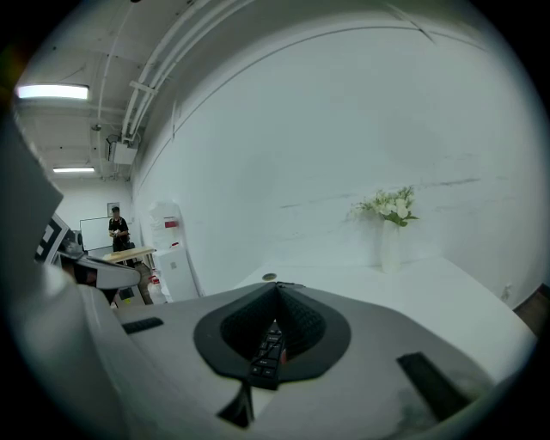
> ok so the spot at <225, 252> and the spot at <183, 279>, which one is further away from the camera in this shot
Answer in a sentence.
Measured from the camera, the farther of the spot at <225, 252> and the spot at <183, 279> is the spot at <183, 279>.
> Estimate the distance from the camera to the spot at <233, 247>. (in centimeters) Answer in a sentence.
As far as I can tell, the spot at <233, 247> is 81.7 centimetres from the camera.
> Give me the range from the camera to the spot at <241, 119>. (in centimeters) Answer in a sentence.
In this image, the depth of the spot at <241, 119> is roughly 70.6 centimetres.
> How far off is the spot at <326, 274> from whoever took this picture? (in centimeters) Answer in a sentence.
The depth of the spot at <326, 274> is 49.6 centimetres.
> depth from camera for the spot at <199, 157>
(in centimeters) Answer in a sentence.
The spot at <199, 157> has a depth from the camera of 92.6 centimetres.
